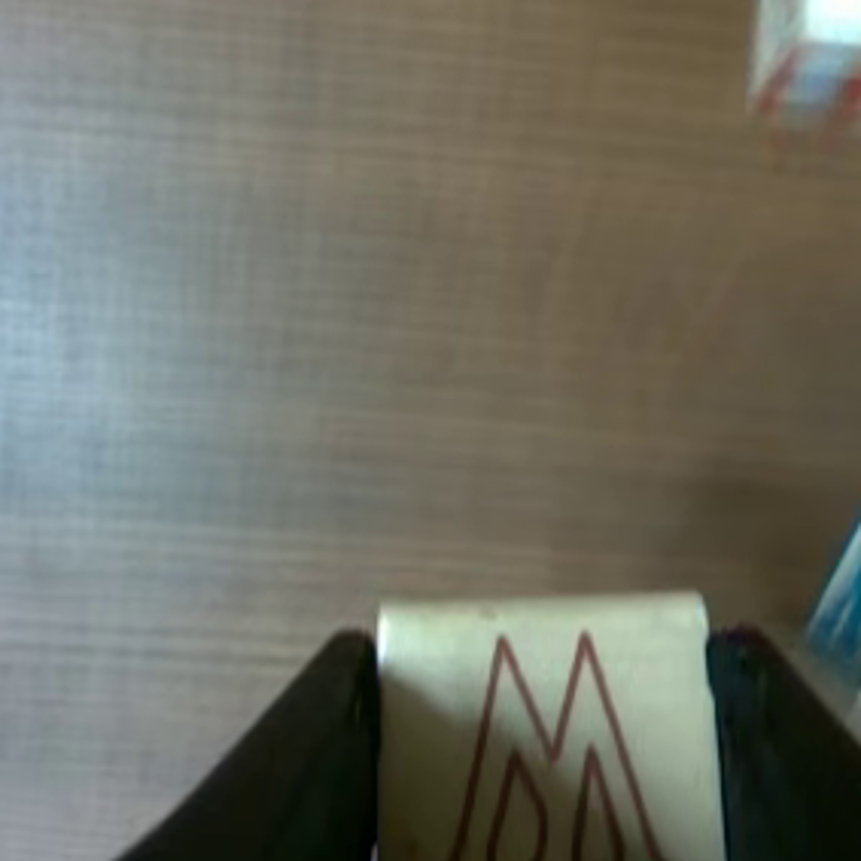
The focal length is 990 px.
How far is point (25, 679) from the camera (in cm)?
15.9
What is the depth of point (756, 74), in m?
0.170
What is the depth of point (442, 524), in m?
0.164
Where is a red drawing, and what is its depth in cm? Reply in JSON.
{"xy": [521, 786], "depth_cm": 8.2}
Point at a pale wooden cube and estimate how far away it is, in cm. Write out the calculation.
Pixel: (546, 695)
Edges: (384, 737), (713, 737)
Size in the image = 713 - 384 = 329 px
Actual size: about 2.8 cm
Depth = focal length * actual size / size in the image = 990 * 2.8 / 329 = 8.4 cm
